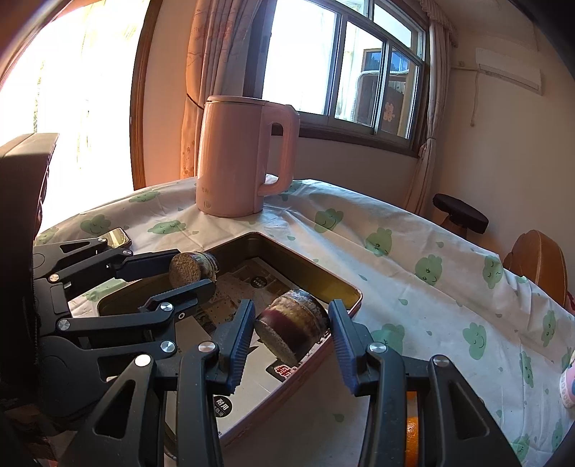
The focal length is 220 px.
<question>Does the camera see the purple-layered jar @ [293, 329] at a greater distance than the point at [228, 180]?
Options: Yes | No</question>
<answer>No</answer>
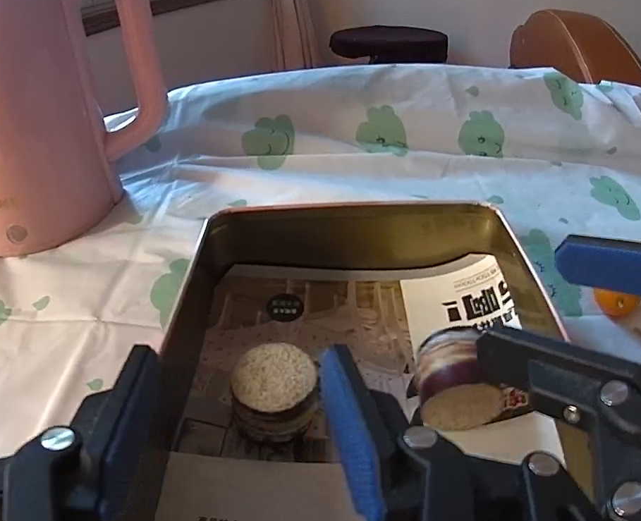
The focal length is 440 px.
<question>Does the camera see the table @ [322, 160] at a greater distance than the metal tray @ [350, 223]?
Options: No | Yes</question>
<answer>Yes</answer>
